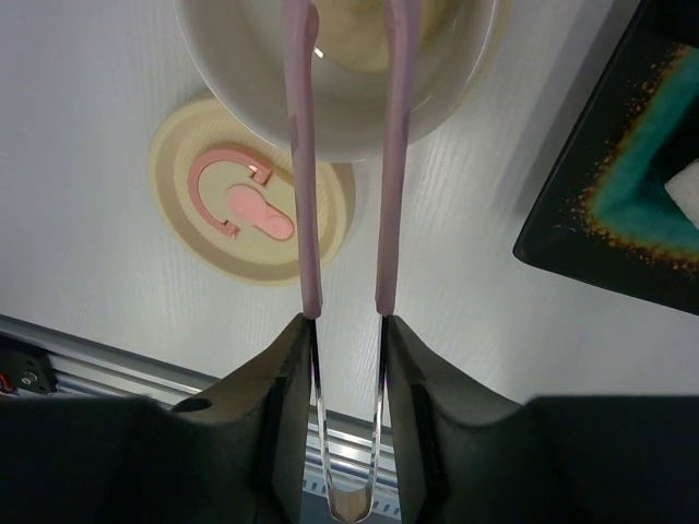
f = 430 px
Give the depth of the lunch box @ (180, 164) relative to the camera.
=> The depth is 231 mm.
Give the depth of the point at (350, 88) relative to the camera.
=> The depth is 190 mm.
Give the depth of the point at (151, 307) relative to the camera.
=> The depth is 332 mm.
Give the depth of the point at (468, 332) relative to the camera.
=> The depth is 282 mm.
